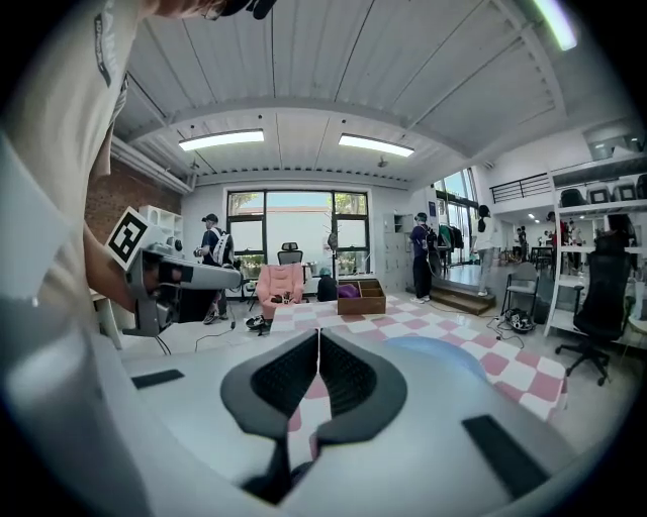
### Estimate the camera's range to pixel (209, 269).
Seen from the camera, pixel (209, 269) lies at a depth of 0.16 m.

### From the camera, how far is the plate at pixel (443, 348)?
Seen from the camera, the plate at pixel (443, 348) lies at a depth of 0.26 m.

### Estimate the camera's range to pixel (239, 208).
Relative to the camera, pixel (239, 208) sits at a depth of 3.35 m.

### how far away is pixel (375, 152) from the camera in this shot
From the viewpoint of this photo, pixel (375, 152) is 2.53 m away.

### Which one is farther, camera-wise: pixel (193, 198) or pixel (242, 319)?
Of the pair pixel (193, 198) and pixel (242, 319), the one farther out is pixel (193, 198).

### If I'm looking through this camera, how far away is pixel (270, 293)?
Measured from the camera, pixel (270, 293) is 2.06 m away.

